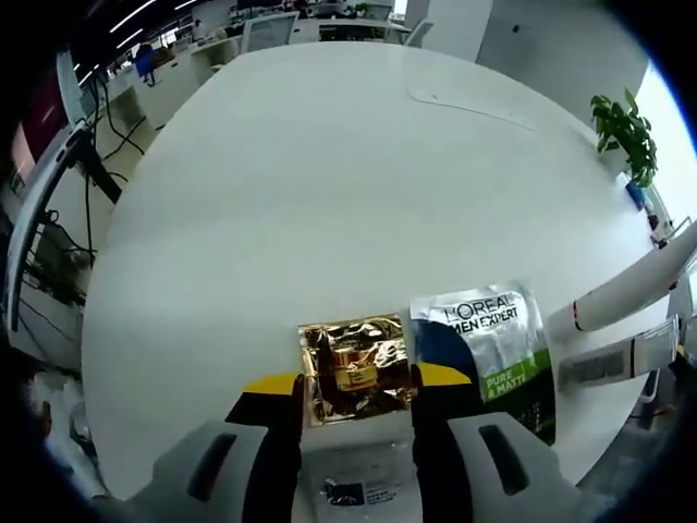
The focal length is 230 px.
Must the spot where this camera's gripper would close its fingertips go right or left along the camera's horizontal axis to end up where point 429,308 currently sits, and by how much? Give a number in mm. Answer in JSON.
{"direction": "right", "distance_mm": 53}

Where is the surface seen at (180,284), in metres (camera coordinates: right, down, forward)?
(-0.139, 0.019, 0.147)

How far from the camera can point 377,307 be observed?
147 millimetres

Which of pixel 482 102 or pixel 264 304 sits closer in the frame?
pixel 264 304

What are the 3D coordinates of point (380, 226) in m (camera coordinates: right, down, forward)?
(0.021, -0.027, 0.174)

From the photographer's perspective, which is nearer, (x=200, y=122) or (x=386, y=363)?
(x=386, y=363)

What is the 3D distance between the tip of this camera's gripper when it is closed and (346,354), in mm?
4

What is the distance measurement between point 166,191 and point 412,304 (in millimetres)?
281

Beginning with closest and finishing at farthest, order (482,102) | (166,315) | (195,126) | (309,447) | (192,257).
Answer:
(309,447)
(166,315)
(192,257)
(195,126)
(482,102)

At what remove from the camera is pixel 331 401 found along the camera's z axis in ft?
0.374

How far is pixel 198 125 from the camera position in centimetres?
25.4

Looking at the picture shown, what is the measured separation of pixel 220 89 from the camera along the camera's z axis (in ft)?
1.065

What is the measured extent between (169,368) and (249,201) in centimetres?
15.6

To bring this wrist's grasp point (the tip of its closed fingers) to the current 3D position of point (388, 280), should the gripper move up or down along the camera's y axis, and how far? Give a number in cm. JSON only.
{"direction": "up", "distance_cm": 3.7}

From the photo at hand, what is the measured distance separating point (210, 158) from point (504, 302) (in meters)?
0.327

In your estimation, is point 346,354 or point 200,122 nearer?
point 346,354

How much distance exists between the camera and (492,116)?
0.302 metres

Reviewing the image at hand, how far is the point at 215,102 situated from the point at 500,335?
52.0 centimetres

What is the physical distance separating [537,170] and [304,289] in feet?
1.155

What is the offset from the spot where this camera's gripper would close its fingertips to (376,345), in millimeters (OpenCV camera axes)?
(16, 0, 5)

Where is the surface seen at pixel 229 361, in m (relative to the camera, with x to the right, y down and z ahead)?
(-0.082, 0.066, 0.126)

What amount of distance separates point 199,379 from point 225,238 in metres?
0.112

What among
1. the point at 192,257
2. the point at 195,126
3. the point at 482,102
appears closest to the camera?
the point at 192,257

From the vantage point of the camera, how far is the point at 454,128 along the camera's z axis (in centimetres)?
25.5

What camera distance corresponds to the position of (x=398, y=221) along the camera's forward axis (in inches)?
6.96

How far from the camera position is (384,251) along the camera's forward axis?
165mm

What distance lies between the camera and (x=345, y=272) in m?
0.156
